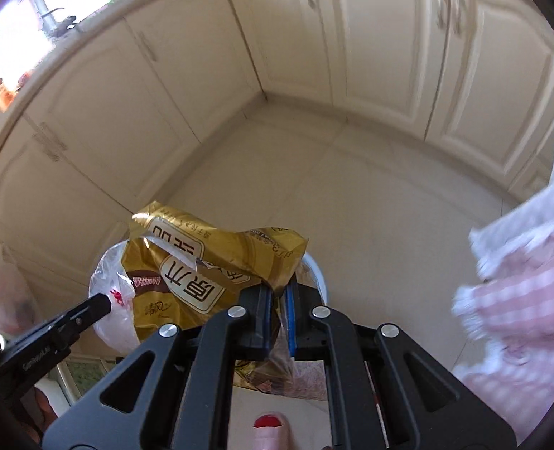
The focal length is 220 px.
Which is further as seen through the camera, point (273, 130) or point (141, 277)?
point (273, 130)

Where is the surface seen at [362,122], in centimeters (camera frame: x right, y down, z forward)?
(35.8, -42.1, 80.1)

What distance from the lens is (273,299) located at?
0.322 ft

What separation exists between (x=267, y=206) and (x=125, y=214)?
586 mm

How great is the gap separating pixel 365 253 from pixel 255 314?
60.5 cm

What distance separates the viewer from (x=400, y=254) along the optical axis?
0.590 meters

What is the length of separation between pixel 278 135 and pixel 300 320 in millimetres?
952

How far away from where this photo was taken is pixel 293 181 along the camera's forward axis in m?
0.797

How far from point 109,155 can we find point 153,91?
0.274 metres

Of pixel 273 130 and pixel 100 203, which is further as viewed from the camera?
pixel 273 130

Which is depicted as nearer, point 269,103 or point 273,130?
point 273,130

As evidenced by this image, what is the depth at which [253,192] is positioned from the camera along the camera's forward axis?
818 mm

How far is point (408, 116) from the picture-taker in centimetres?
61.5

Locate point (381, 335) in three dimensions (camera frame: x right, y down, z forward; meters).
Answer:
(0.036, 0.039, 0.064)

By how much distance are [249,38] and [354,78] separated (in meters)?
0.498

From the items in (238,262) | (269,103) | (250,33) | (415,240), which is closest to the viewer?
(238,262)

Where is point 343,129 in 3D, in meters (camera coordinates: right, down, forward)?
(0.289, -0.411, 0.859)

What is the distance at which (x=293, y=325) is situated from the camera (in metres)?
0.075

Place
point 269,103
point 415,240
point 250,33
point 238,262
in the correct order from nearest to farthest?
point 238,262 → point 415,240 → point 250,33 → point 269,103

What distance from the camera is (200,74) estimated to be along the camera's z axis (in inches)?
27.15

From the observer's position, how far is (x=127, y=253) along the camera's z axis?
119 millimetres

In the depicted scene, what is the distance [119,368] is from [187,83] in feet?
2.983

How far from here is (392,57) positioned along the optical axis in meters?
0.461
